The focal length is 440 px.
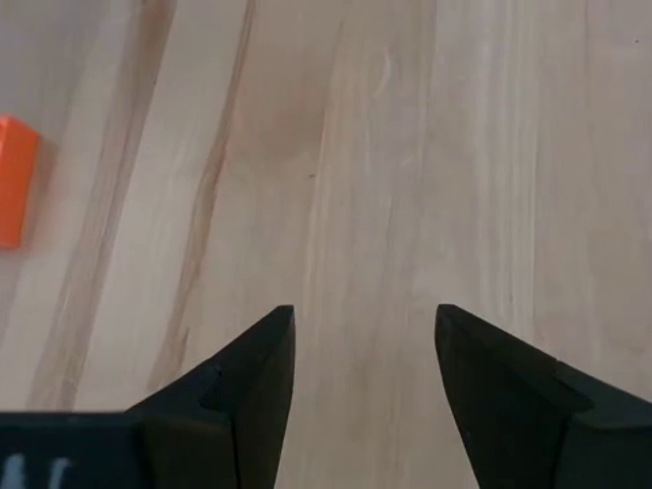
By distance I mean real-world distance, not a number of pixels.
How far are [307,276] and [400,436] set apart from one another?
7.2 centimetres

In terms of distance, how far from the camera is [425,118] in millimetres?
195

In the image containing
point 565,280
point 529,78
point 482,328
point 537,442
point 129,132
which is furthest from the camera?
point 129,132

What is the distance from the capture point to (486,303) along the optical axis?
0.563 ft

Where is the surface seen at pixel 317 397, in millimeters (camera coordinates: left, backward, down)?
(4, -173, 60)

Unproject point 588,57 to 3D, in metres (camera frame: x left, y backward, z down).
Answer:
(-0.114, -0.190, -0.081)

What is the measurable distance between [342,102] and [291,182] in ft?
0.148

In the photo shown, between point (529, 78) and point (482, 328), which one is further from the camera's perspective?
point (529, 78)

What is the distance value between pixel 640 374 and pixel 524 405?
4.88 inches

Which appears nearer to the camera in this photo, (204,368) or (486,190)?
(204,368)

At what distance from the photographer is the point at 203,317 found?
18.9 cm

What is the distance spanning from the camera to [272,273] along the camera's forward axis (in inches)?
7.44

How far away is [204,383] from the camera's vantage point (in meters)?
0.066

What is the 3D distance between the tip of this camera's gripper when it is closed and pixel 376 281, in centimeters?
7.2

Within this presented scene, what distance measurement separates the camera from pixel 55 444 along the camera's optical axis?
1.39 inches

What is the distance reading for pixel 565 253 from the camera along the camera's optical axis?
0.171 metres

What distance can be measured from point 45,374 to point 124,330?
0.139 feet

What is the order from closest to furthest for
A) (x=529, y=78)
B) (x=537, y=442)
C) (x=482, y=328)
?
(x=537, y=442) < (x=482, y=328) < (x=529, y=78)

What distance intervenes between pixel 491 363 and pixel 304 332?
0.111 meters

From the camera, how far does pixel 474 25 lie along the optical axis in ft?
0.668

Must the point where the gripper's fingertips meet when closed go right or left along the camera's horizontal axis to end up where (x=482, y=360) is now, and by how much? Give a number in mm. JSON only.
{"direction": "right", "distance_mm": 19}

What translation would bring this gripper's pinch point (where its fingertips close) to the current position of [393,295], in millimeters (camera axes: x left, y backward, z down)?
(-18, -69, 1)

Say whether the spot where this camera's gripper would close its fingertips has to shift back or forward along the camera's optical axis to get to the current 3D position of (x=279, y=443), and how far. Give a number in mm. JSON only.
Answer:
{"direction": "back", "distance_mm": 22}

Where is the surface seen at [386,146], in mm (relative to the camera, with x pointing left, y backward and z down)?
(-27, -195, -44)

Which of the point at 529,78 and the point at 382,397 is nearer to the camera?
the point at 382,397

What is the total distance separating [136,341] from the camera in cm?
19.2
